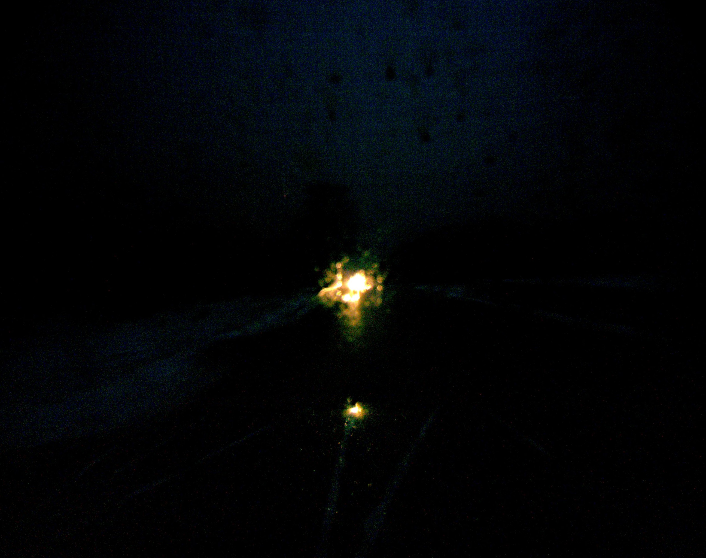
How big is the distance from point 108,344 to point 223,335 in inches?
165

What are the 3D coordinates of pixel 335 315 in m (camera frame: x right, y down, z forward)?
(-0.85, 1.51, 11.12)

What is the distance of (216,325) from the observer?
11250 millimetres

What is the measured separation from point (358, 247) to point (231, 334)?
3033 centimetres

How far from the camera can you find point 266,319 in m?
12.0

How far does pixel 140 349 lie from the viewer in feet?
25.6

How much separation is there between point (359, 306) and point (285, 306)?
5.55 metres

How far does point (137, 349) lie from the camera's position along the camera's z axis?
7.91m

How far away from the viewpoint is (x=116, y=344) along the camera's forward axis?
875cm

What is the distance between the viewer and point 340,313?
11.7m

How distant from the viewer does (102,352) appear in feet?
25.7

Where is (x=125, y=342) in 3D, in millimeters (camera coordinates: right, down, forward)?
(-8306, 2199, 9009)

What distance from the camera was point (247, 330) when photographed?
9.11 metres

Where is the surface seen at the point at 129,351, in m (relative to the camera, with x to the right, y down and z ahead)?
(-6.92, 2.14, 7.62)

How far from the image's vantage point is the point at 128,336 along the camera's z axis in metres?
10.3

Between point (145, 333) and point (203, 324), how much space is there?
2155 mm
